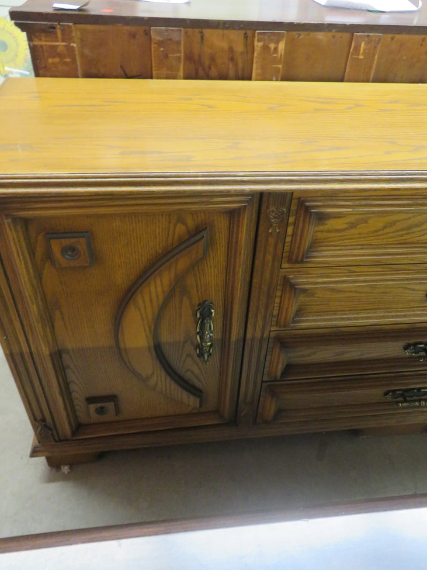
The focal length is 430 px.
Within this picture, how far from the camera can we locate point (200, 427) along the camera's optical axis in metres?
1.06

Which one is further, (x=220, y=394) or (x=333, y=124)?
(x=220, y=394)

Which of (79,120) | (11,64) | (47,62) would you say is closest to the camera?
(79,120)

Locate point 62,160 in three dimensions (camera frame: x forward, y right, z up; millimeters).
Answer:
(654, -227, 187)

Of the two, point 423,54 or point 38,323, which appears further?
point 423,54

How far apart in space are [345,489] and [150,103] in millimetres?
1017

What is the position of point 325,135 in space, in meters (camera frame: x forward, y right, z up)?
(0.77, 0.20, 0.26)

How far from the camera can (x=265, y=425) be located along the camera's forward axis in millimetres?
1078

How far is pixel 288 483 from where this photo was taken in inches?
43.5

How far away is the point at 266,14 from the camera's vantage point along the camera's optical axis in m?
1.01

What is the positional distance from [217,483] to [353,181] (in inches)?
32.1

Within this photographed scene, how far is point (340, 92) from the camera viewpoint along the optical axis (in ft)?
3.14

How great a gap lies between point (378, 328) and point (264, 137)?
0.47m

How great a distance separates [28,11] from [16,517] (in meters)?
1.11

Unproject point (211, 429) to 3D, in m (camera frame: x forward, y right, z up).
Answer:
(1.06, 0.00, -0.35)

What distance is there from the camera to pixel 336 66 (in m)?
1.02

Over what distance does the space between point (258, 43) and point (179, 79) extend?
0.63 ft

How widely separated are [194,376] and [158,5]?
0.87 meters

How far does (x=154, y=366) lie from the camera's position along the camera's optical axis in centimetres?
92

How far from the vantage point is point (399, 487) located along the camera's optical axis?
1112 millimetres

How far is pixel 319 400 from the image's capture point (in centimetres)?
104

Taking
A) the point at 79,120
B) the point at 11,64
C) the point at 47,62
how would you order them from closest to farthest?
the point at 79,120
the point at 47,62
the point at 11,64

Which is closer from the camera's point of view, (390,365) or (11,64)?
(390,365)
